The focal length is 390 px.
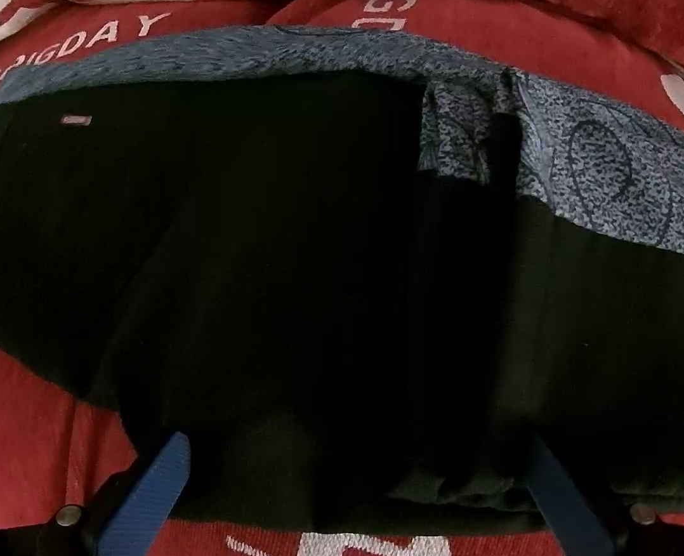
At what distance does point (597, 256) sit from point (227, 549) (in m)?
0.183

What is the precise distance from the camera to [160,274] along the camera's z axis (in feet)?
0.480

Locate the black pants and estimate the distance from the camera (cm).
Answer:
[338, 280], 13.2 cm

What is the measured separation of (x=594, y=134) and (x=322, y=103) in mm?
108

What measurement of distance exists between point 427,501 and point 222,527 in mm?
93

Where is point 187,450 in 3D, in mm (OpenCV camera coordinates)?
(-50, 54, 109)

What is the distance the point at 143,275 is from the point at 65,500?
0.154 m

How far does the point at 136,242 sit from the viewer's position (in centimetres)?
15.4

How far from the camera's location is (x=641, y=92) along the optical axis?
0.563 feet

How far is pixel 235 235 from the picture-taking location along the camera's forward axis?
0.467 feet

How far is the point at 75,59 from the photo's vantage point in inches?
8.93

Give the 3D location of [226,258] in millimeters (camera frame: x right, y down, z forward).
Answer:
(-43, -8, 140)

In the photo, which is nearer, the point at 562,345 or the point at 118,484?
the point at 118,484

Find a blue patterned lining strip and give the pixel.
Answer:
[649, 185]

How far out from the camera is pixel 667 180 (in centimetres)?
10.6

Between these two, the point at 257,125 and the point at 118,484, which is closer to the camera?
the point at 118,484

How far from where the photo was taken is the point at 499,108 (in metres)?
0.127

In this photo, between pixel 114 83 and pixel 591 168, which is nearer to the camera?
pixel 591 168

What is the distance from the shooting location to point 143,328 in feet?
0.462
